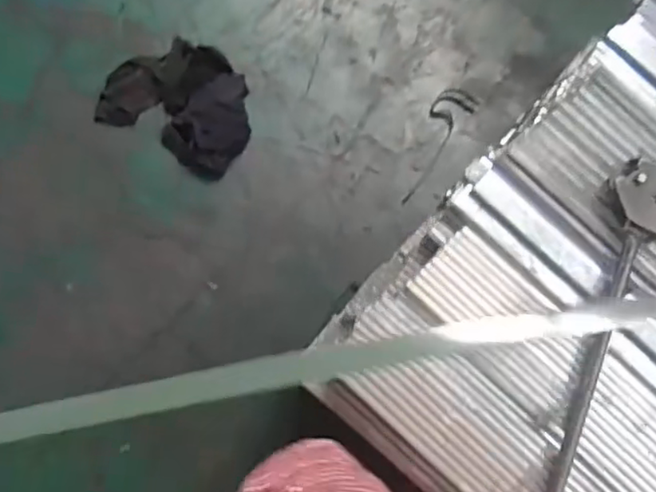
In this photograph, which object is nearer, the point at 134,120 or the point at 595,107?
the point at 595,107

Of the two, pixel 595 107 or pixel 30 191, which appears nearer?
pixel 595 107

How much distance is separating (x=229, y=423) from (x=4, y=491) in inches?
17.30

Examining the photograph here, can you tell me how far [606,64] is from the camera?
965mm

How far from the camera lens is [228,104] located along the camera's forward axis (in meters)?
1.381

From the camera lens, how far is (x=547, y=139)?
929 millimetres

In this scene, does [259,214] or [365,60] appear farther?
[365,60]

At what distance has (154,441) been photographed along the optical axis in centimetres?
121.9

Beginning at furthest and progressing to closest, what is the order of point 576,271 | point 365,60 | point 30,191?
1. point 365,60
2. point 30,191
3. point 576,271

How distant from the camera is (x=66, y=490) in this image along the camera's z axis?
113.7cm

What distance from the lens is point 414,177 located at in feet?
4.723

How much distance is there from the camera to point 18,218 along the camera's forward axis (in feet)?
4.252

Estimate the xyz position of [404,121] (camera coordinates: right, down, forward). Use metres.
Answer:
(0.163, -0.265, 1.462)

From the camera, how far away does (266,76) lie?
4.764 ft

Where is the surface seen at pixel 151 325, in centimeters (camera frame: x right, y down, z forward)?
(-36.8, 16.8, 126.0)

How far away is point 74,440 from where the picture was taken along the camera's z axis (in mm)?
1169

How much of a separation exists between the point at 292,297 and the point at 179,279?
0.248 metres

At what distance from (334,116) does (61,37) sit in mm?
613

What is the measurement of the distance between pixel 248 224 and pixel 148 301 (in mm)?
265

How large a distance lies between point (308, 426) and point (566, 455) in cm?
41.7

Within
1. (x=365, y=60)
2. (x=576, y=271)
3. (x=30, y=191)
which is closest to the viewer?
(x=576, y=271)

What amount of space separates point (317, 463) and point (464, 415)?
0.701 feet

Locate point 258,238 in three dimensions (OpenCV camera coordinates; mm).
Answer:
(-154, -10, 1348)
